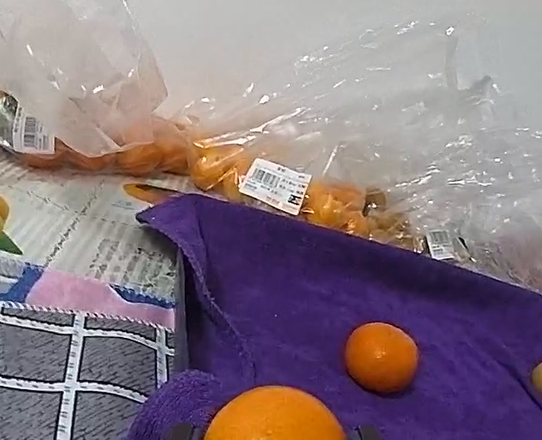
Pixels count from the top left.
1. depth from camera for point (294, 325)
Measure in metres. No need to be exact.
0.30 m
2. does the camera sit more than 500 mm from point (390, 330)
No
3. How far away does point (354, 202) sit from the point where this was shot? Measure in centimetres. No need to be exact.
46 cm
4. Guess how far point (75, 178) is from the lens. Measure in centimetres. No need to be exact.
38 cm
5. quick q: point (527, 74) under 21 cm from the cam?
No
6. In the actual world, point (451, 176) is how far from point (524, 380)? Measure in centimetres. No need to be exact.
21 cm
